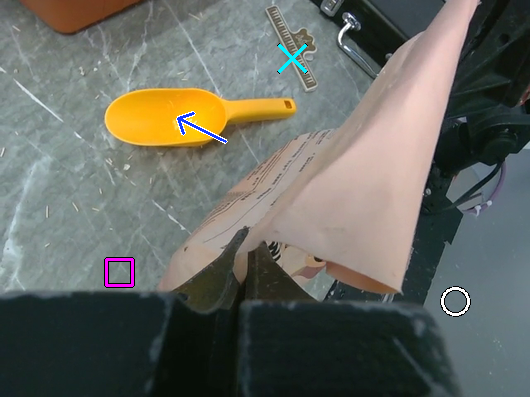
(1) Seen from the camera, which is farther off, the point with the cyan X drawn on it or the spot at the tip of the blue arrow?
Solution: My answer is the point with the cyan X drawn on it.
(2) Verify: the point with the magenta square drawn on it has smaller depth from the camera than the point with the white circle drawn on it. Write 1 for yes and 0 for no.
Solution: 1
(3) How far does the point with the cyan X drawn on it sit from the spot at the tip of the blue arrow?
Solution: I'd say 9 inches.
